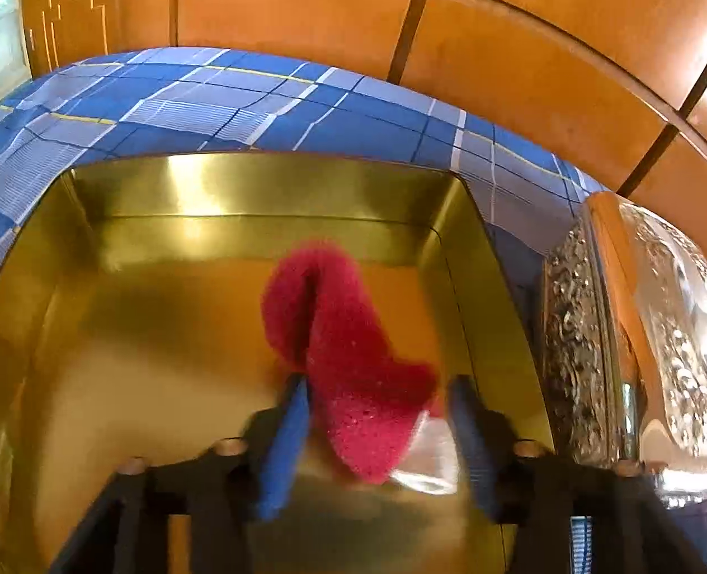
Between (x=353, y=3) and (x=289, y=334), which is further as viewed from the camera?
(x=353, y=3)

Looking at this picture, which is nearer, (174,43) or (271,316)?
(271,316)

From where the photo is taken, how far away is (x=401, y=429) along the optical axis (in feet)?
0.36

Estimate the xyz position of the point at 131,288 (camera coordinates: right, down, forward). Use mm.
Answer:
(-136, 0, 178)

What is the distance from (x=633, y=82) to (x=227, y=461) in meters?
0.52

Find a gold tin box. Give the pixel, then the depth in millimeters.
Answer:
[145, 347], 161 millimeters

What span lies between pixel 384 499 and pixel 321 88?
385mm

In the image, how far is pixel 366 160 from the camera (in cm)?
19.4

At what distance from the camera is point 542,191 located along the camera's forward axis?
30.4cm

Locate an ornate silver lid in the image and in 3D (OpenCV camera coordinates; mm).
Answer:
(660, 347), at (117, 23, 91)

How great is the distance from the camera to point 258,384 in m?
0.16

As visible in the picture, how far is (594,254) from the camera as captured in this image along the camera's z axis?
14.3cm

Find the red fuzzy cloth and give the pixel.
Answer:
(347, 347)

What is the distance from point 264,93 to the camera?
318 mm

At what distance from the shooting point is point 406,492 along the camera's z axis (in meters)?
0.14

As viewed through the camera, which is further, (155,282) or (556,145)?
(556,145)

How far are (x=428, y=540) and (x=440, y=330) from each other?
0.12 meters

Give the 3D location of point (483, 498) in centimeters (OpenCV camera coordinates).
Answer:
(3.2, 5.4, 7.1)

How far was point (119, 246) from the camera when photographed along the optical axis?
0.19 m

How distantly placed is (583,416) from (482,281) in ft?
0.29
